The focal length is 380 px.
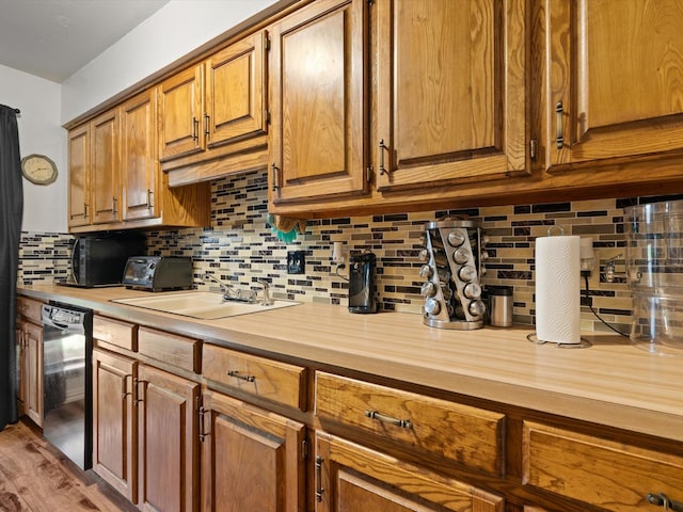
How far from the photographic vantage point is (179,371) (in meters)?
1.39

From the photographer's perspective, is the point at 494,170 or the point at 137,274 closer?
the point at 494,170

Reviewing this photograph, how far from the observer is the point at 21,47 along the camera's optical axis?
2.40 m

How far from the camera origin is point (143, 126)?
7.11 ft

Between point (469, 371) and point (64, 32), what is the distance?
2865 mm

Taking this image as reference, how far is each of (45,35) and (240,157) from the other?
170cm

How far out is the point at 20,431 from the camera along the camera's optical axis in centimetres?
246

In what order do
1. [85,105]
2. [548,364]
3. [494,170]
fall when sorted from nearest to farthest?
[548,364] < [494,170] < [85,105]

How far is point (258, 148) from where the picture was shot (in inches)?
63.2

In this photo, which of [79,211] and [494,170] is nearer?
[494,170]

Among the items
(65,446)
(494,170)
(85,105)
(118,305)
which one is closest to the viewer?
(494,170)

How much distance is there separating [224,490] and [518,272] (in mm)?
1212

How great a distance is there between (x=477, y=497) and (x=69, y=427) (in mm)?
2128

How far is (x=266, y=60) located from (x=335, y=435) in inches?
55.9

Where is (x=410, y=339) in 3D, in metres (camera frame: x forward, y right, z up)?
(1.06, 0.19, -0.24)

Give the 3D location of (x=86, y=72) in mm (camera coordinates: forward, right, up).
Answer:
(2607, -1762, 1274)

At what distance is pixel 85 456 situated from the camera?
1.86m

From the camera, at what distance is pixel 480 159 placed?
104 centimetres

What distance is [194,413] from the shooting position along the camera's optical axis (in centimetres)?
133

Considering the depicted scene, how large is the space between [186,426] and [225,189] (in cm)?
133

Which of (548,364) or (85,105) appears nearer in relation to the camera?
(548,364)

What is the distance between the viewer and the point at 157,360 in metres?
1.48

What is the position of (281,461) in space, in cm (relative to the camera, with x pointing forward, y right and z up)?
(108, -17, -59)
